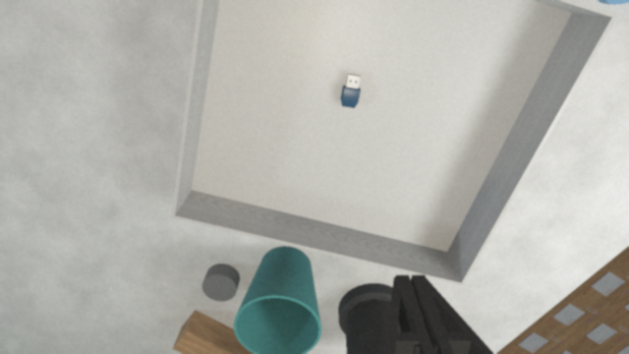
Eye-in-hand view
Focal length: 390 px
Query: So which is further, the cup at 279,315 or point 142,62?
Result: cup at 279,315
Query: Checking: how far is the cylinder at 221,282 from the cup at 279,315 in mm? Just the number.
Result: 80
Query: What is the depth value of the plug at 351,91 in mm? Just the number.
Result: 374
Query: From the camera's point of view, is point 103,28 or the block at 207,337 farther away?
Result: block at 207,337
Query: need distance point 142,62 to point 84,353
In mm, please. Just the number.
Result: 440
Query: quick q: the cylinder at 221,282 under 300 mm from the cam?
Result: no
